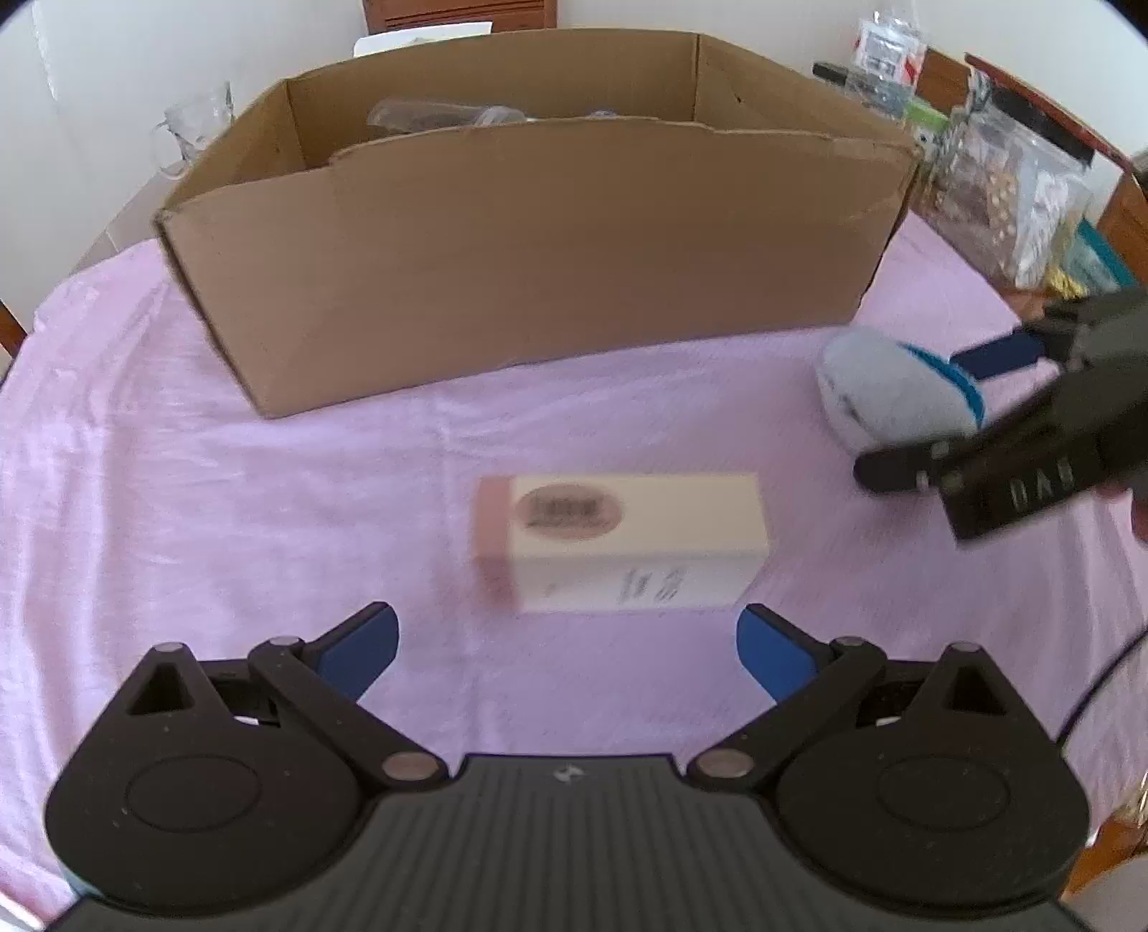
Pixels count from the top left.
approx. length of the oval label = 2.7 cm.
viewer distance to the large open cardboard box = 16.0 cm.
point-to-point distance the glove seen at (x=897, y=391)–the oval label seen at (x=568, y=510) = 13.7 cm.
